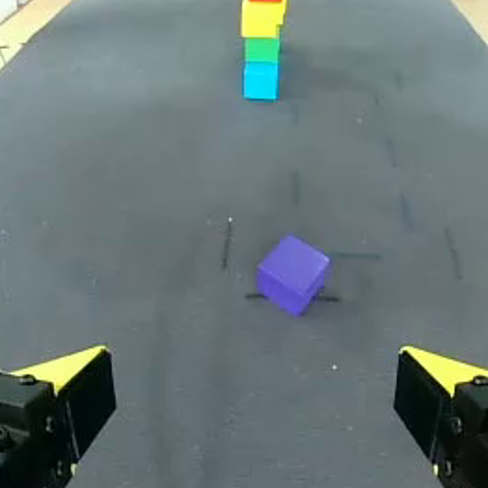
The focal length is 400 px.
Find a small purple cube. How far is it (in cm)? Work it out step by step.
Position in the image: (291, 274)
Opposite edges: (274, 300), (310, 248)
Apparent size = sqrt((310 - 274)**2 + (300 - 248)**2) = 63 px
Real size ~ 3.6 cm
Distance from the camera = focal length * real size / apparent size = 400 * 3.6 / 63 = 22.9 cm
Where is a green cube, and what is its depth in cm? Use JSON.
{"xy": [263, 51], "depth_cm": 32.9}
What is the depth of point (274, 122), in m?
0.340
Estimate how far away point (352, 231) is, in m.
0.269
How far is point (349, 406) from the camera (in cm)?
19.6
